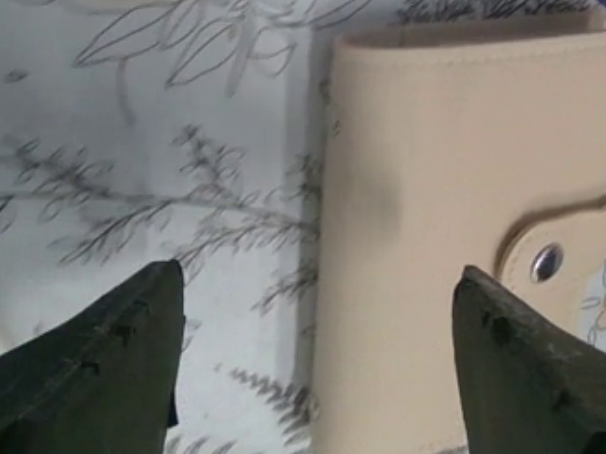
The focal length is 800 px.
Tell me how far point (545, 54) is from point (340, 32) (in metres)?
0.043

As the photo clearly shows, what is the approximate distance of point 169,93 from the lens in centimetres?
14.7

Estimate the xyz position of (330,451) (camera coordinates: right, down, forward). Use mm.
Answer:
(7, 53, 193)

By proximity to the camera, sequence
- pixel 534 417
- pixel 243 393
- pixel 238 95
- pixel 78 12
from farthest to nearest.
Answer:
pixel 243 393 > pixel 238 95 > pixel 78 12 > pixel 534 417

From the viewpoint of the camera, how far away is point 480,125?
16.1 cm

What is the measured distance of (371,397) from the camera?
7.31 inches

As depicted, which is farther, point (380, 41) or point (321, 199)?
point (321, 199)

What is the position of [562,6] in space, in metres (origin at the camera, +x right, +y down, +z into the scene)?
(0.060, -0.051, 0.180)

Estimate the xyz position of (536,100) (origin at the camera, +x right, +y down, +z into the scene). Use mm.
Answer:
(49, -26, 164)

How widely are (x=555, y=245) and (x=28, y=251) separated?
113 mm

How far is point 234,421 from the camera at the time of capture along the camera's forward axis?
0.629 ft

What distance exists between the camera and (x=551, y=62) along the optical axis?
6.36 inches

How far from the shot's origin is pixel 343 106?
15.2 centimetres

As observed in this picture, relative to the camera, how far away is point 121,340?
106 millimetres

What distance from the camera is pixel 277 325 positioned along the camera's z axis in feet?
0.604

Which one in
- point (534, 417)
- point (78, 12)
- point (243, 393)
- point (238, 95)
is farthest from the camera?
point (243, 393)

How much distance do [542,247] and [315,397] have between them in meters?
0.063

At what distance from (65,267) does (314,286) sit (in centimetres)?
5.7

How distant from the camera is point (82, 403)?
9.0 centimetres

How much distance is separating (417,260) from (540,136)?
3.8 cm

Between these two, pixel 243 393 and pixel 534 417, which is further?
pixel 243 393

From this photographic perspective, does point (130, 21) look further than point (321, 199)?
No
